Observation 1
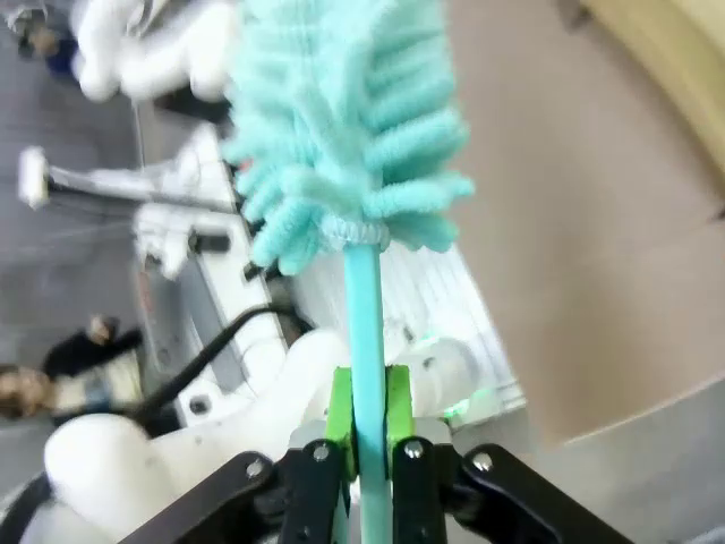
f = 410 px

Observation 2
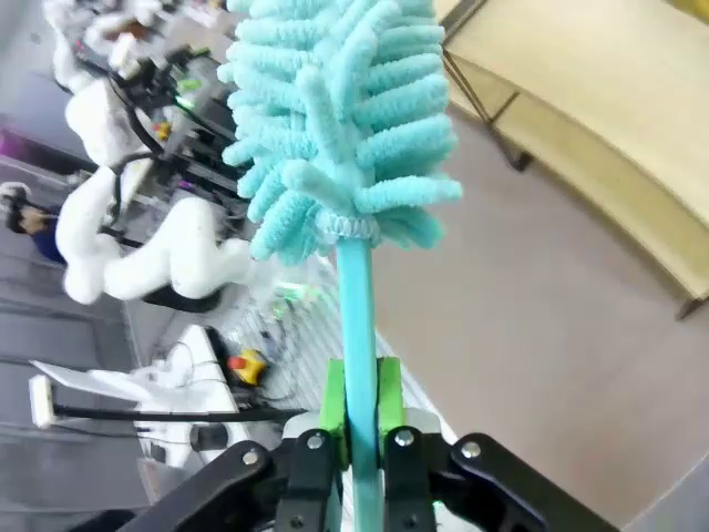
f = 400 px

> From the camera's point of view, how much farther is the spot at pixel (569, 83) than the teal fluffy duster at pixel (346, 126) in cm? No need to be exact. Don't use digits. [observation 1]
Forty-four centimetres
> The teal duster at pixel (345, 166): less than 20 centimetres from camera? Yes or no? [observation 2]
Yes
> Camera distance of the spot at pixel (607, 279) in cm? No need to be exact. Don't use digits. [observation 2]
Fifty-six centimetres
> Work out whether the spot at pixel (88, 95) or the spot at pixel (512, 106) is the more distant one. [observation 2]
The spot at pixel (88, 95)
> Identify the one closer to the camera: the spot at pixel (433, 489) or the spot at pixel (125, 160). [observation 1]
The spot at pixel (433, 489)
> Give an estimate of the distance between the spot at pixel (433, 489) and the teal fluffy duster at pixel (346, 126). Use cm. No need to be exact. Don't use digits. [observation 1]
Eleven centimetres
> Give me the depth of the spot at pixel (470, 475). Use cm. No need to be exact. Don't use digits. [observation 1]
Ten centimetres
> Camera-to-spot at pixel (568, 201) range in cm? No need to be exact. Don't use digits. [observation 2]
Sixty-two centimetres
